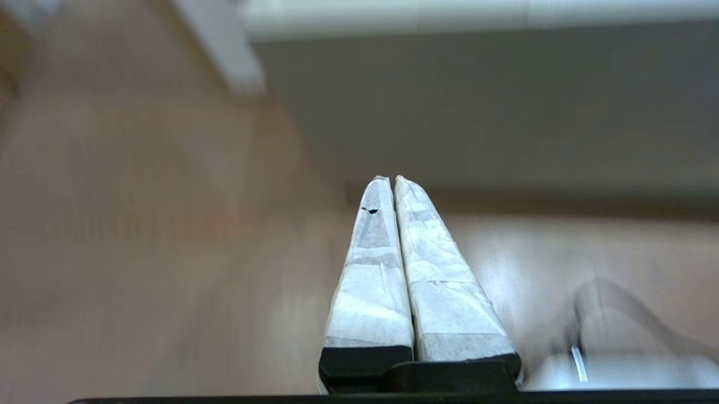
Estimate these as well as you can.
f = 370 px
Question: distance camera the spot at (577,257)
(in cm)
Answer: 88.2cm

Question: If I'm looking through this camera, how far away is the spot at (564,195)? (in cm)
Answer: 88.6cm

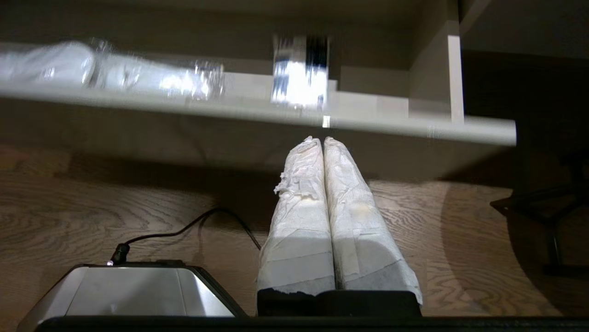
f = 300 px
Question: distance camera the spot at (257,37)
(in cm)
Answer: 56.8cm

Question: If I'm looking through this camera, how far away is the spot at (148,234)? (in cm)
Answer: 84.5cm

